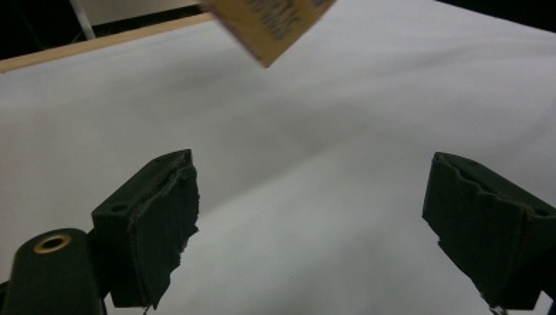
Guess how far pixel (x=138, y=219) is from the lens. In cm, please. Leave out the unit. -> 6.6
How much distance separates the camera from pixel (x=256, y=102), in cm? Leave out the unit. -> 30.1
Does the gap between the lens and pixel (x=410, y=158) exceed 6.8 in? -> Yes
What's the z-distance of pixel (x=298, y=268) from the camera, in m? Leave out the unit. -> 0.176
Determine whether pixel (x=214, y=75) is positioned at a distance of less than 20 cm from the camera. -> No
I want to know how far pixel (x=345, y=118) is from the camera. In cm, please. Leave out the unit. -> 27.9
